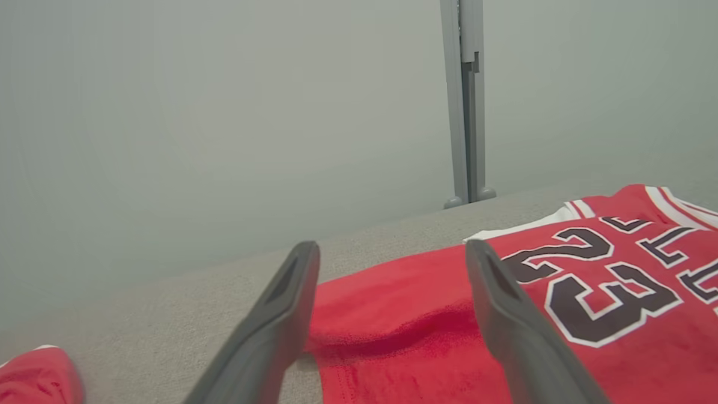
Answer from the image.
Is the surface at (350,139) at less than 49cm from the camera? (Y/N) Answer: N
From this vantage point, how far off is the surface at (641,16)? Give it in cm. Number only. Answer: 61.6
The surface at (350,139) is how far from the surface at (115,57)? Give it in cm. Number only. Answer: 34.9
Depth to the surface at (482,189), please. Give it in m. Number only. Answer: 0.729
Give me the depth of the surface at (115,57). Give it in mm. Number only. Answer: 535
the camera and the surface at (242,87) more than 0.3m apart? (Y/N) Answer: Y
